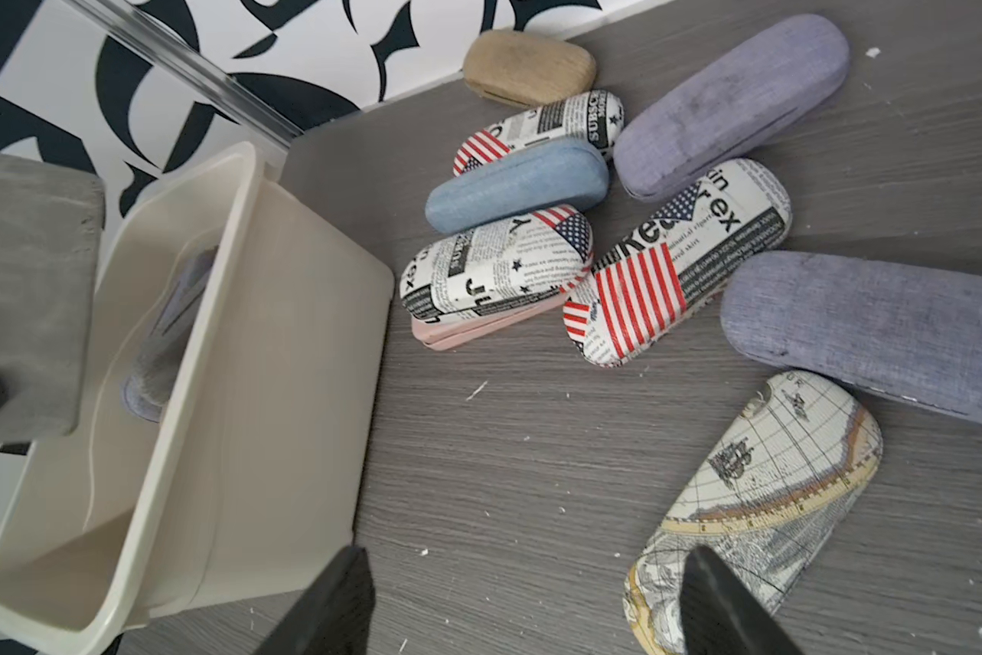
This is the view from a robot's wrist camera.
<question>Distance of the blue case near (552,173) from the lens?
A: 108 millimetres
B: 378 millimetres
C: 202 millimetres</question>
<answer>B</answer>
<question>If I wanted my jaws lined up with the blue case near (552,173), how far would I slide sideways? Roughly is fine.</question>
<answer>11 millimetres right.</answer>
